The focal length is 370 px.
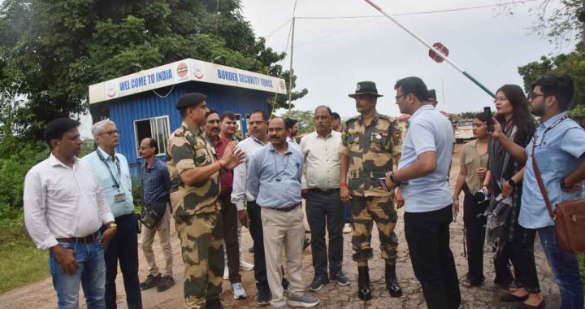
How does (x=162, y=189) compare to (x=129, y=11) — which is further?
(x=129, y=11)

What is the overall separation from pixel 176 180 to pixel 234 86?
27.7 feet

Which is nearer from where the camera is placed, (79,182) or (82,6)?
(79,182)

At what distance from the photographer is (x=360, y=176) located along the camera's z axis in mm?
3674

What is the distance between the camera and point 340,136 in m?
4.16

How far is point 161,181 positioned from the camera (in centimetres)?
446

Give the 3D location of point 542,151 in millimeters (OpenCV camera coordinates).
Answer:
(1718, -20, 2562)

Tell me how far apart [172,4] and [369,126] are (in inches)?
633

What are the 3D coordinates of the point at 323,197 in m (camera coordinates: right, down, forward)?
(0.34, 0.46, 4.00)

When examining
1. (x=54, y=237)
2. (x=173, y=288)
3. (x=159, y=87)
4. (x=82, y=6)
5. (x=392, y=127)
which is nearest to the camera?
(x=54, y=237)

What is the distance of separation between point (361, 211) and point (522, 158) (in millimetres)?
1457

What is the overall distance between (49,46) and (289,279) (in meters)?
16.2

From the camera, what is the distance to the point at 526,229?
113 inches

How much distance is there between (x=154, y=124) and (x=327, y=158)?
27.6ft

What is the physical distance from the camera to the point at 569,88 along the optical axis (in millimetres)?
2551

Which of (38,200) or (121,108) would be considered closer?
(38,200)

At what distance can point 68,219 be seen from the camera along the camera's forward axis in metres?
2.60

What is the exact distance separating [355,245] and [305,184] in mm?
880

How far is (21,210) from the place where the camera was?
9406mm

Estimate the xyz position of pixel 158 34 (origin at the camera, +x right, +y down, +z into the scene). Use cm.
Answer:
(-581, -518, 1609)

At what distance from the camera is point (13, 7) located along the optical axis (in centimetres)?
1550

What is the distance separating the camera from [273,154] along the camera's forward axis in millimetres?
3469

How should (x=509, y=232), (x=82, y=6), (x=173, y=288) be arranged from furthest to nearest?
(x=82, y=6) → (x=173, y=288) → (x=509, y=232)
